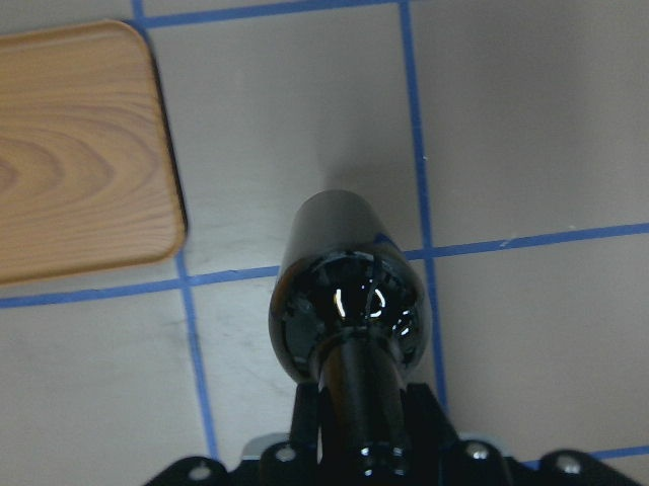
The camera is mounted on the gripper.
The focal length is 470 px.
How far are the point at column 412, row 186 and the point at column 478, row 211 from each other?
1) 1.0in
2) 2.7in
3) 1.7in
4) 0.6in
2
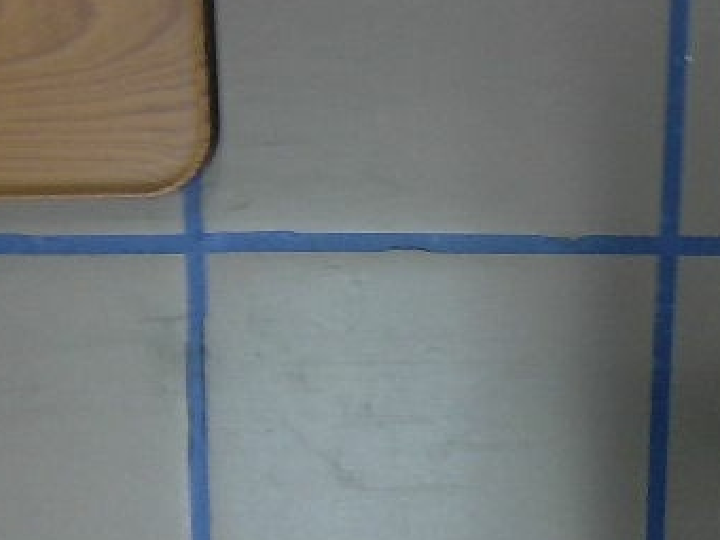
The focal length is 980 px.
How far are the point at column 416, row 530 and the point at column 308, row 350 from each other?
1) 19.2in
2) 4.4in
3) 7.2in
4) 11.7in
2
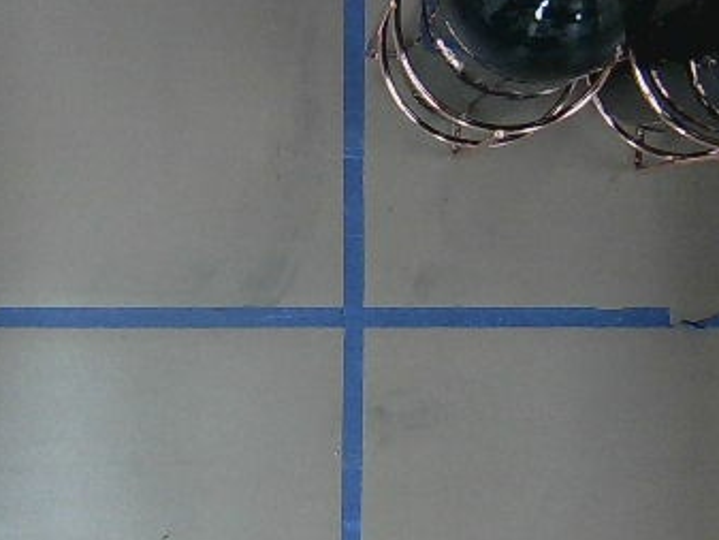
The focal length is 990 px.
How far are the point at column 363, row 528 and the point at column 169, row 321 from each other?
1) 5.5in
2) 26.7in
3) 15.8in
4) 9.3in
1
